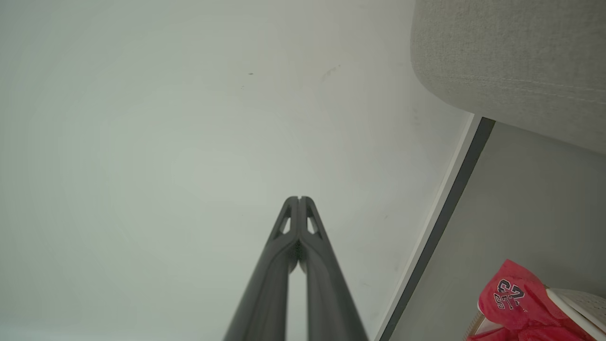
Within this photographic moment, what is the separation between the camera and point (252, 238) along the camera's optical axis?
68.8cm

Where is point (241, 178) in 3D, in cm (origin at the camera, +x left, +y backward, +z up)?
(15.4, -59.9, 2.7)

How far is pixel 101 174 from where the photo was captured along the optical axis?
579 millimetres

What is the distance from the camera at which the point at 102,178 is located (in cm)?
58.5

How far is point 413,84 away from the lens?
0.504m

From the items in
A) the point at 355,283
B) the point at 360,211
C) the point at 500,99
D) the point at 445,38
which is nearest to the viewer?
the point at 500,99

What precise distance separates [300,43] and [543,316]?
621 mm

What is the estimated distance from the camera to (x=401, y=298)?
0.824m

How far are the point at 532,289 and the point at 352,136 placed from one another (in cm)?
42.1

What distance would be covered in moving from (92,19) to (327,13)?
0.465 meters

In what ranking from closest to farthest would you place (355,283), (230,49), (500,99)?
(500,99) → (230,49) → (355,283)

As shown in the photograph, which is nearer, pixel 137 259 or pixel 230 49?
pixel 230 49

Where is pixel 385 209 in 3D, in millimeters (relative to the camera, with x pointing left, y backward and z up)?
(-241, -654, -60)

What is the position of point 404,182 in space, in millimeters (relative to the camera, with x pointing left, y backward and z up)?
(-279, -616, 16)

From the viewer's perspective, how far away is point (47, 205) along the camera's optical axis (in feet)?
2.009

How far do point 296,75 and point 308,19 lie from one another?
4.09 inches

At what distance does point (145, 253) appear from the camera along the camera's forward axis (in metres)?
0.702

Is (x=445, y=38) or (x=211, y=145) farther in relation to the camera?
(x=211, y=145)

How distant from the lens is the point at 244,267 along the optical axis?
74.1cm

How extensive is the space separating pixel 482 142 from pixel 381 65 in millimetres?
331

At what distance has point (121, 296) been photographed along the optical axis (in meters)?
0.789

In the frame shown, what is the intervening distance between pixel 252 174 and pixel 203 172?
123mm

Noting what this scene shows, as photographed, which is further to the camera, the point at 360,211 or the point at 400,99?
the point at 360,211
